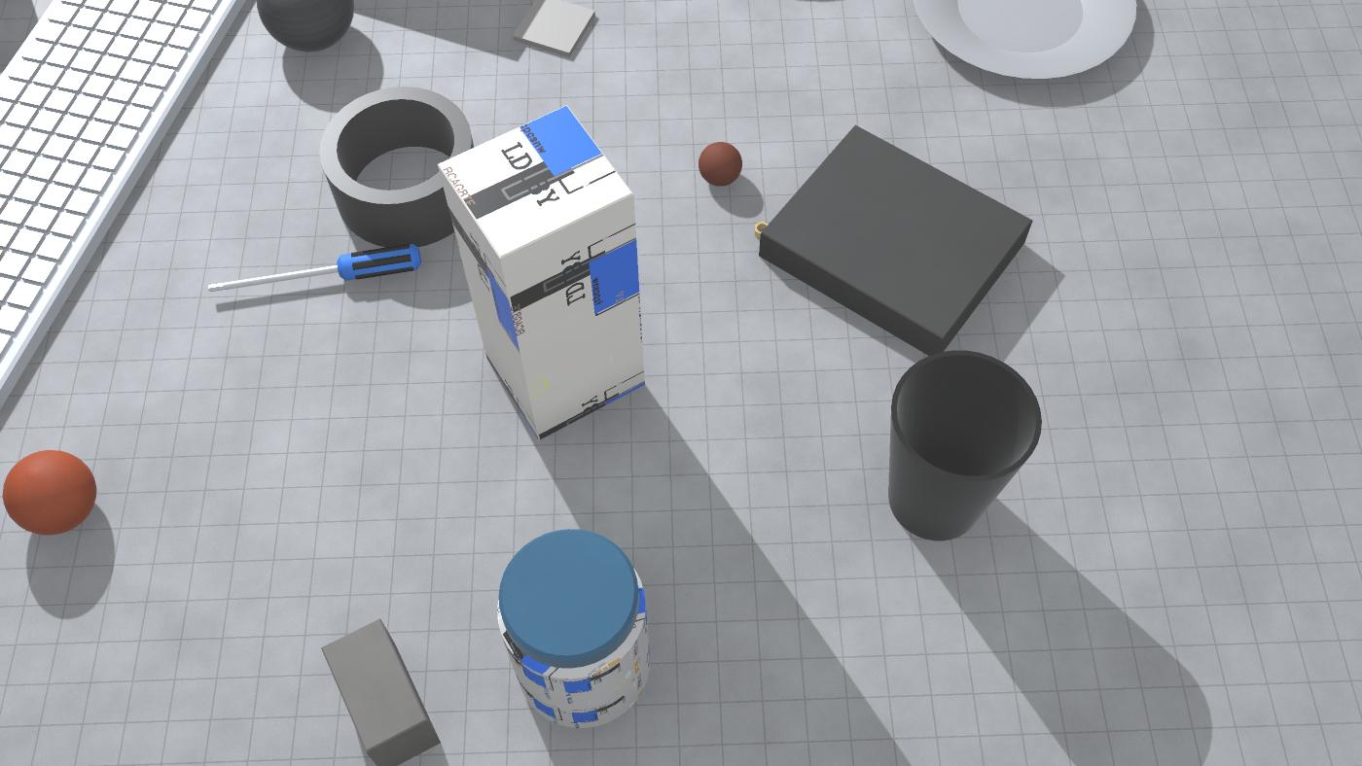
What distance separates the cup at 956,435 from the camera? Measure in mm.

775

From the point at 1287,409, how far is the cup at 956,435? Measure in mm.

216

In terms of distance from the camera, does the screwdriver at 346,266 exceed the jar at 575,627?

Yes.

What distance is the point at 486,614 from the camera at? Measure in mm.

754

